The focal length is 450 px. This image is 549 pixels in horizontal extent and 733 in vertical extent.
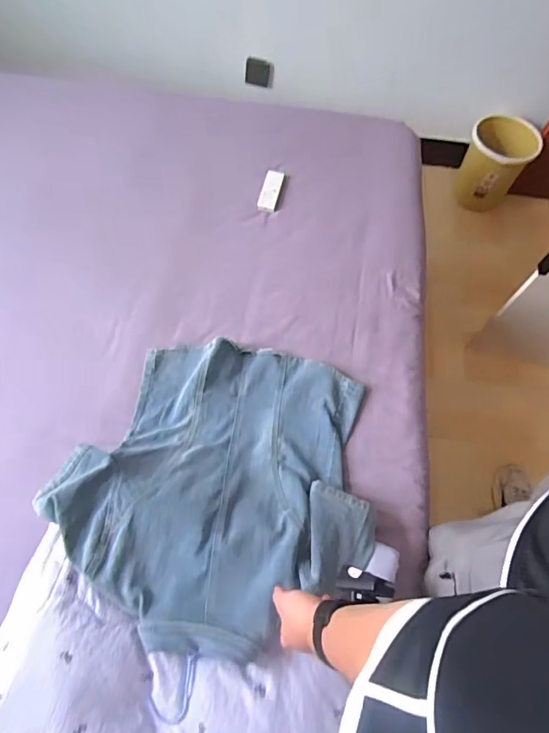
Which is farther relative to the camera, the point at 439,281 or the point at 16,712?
the point at 439,281

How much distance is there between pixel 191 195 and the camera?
1119mm

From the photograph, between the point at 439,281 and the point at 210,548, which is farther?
the point at 439,281

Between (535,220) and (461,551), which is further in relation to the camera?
(535,220)

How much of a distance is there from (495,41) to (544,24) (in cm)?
15.4

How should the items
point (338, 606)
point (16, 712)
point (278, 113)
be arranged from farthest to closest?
point (278, 113), point (16, 712), point (338, 606)

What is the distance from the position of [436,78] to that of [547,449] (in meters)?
1.330

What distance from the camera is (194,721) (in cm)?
60.2

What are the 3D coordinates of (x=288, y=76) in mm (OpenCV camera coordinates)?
(54, -1134, 1775)

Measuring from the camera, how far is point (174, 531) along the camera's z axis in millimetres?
712

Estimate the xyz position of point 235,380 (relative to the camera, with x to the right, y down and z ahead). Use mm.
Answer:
(-80, 29, 940)

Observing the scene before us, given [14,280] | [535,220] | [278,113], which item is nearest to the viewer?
[14,280]

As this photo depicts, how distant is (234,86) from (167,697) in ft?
6.386

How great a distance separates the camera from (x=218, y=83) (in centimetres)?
179.7

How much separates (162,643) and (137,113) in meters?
1.205

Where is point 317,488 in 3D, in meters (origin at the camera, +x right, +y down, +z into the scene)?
(0.078, 0.221, 0.819)

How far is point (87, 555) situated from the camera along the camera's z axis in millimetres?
687

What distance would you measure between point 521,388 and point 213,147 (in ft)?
4.184

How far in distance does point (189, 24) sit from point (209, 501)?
1626 mm

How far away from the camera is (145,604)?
0.657 metres

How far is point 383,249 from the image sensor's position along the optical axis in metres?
1.160

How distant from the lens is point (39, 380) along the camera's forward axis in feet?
3.336

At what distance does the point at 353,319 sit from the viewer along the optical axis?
103.3cm
